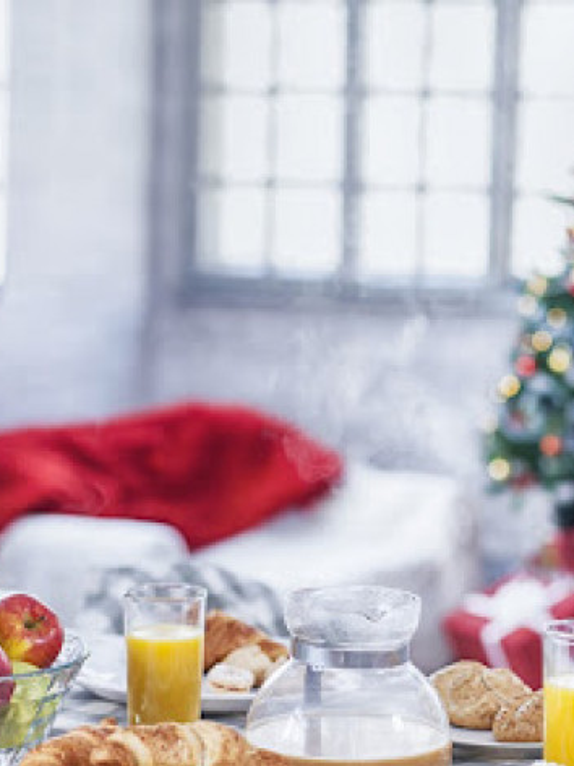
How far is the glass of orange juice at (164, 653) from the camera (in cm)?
179.8
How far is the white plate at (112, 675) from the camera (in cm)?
195.9
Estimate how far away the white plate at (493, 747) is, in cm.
177.5
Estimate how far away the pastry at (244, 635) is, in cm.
201.1
